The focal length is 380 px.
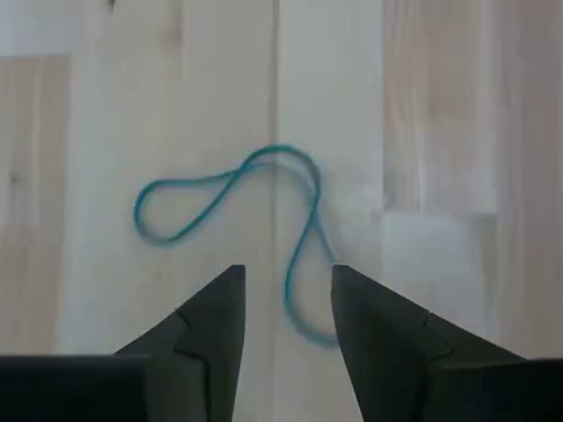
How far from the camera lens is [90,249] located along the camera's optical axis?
0.534ft

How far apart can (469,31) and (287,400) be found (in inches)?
6.73

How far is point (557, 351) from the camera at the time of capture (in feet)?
0.498

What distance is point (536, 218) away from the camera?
0.514 feet

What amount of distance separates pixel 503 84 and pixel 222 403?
0.163 meters

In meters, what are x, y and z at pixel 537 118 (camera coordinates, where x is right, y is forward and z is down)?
(0.103, 0.160, -0.037)

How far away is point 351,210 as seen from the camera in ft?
0.525

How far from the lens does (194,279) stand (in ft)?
0.525

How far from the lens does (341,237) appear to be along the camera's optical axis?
159 mm

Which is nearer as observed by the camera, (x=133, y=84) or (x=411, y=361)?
(x=411, y=361)

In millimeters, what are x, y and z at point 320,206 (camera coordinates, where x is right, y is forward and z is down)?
(16, 161, -2)

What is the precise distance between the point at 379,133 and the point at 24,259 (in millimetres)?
167

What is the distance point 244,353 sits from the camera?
15.6 cm

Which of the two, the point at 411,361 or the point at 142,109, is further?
the point at 142,109

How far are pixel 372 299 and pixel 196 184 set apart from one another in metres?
0.103

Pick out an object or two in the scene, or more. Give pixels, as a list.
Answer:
- loose band (214,204)

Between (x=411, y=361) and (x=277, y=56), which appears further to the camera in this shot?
(x=277, y=56)

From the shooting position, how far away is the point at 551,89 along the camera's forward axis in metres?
0.161
